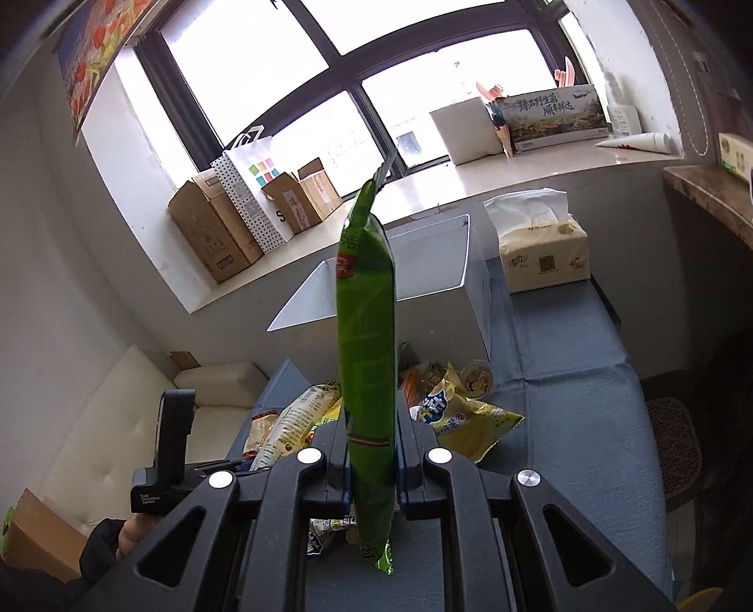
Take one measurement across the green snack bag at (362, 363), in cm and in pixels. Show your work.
Physical size ≈ 1.3 cm
Endpoints: (339, 364), (395, 363)
Apparent size = sqrt((395 - 339)^2 + (364 - 363)^2) = 56 px
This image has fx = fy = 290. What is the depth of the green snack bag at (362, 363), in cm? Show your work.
Depth = focal length * physical size / apparent size = 290 * 1.3 / 56 = 6.7 cm
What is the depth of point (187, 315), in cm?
92.4
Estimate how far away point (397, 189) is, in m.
0.783
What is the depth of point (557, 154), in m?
0.463
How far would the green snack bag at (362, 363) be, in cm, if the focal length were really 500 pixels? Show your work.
Depth = focal length * physical size / apparent size = 500 * 1.3 / 56 = 11.6 cm
